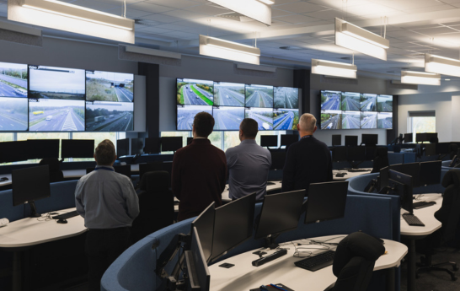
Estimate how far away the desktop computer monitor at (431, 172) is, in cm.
475.0
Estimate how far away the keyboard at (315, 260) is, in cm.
246.5
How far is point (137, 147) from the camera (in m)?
7.789
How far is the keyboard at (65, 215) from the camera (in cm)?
369.7
